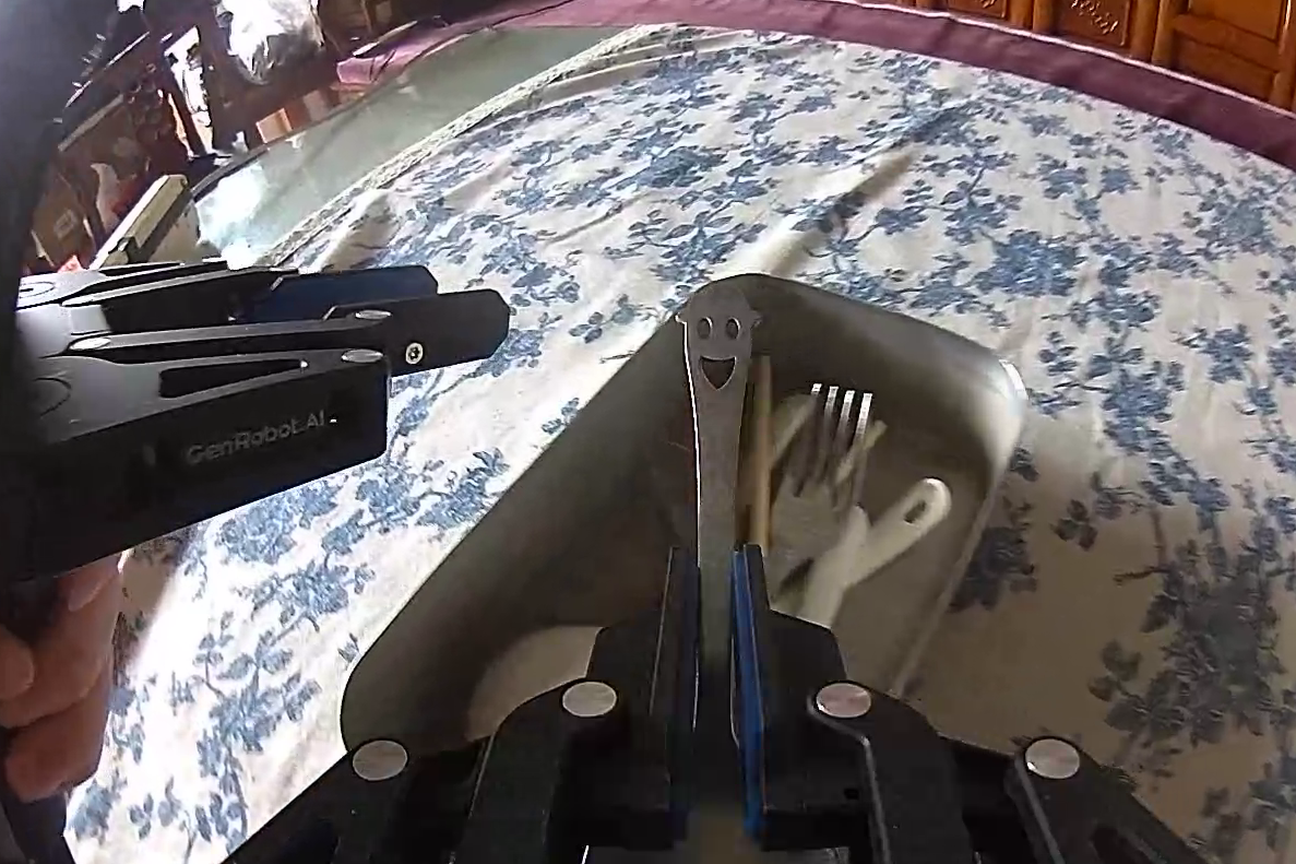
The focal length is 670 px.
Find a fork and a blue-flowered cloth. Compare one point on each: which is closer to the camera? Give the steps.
Fork: at (823, 472), depth ≈ 23.3 cm
Blue-flowered cloth: at (1253, 619), depth ≈ 17.7 cm
Compare the depths: 17.7 < 23.3
Closer: blue-flowered cloth
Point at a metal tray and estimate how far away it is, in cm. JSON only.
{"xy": [574, 545], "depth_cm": 22.3}
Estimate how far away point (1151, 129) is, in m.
0.43
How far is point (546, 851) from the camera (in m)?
0.05
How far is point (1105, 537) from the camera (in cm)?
21.3
